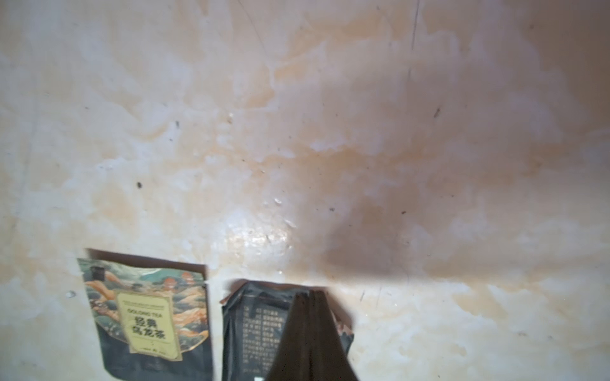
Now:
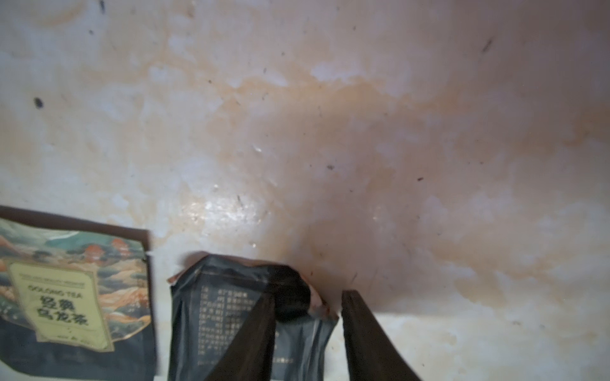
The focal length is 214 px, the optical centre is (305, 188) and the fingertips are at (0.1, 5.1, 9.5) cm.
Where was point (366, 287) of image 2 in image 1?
[374, 303]
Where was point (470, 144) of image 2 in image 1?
[439, 183]
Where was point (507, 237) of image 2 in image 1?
[491, 255]
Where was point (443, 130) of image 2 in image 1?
[415, 175]
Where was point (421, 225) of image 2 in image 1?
[412, 249]
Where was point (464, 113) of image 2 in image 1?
[429, 161]
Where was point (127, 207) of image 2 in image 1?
[191, 248]
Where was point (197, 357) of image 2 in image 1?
[242, 365]
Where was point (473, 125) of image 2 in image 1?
[439, 168]
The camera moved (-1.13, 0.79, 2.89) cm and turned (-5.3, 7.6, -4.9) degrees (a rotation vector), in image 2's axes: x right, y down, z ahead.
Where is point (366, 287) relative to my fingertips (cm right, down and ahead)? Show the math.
Match in image 1: (374, 303)
Lens distortion: small
Without the rotation = (374, 303) rotated by (5.3, -7.6, 4.9) degrees = (333, 280)
Shift in x = 333 - 366 = -33 px
Pixels from centre = 333 - 305 = 28 px
Depth = (focal length × move right - pixels from centre × move ahead) / shift = (214 × (-1.13) - 28 × 2.89) / (-33) = (-241.82 - 80.92) / (-33) = -322.74 / (-33) = 9.8 cm
Right of the camera ≈ 2.8 cm
Down from the camera ≈ 4.2 cm
From the fingertips = (right, down, depth) - fingertips = (2.8, 4.2, 9.8) - (0.1, 5.1, 9.5) = (2.7, -0.9, 0.3) cm
Between the fingers? maybe
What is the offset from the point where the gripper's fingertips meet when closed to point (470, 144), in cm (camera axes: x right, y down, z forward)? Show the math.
Match in image 1: (439, 183)
Lens distortion: small
Without the rotation = (439, 183) rotated by (5.3, -7.6, 4.9) degrees = (404, 174)
Shift in x = 404 - 470 = -66 px
Pixels from centre = 404 - 305 = 99 px
Depth = (focal length × move right - pixels from centre × move ahead) / shift = (214 × (-1.13) - 99 × 2.89) / (-66) = (-241.82 - 286.11) / (-66) = -527.93 / (-66) = 8.0 cm
Right of the camera ≈ 6.1 cm
Down from the camera ≈ -1.5 cm
From the fingertips = (right, down, depth) - fingertips = (6.1, -1.5, 8.0) - (0.1, 5.1, 9.5) = (6.0, -6.6, -1.5) cm
Between the fingers? no
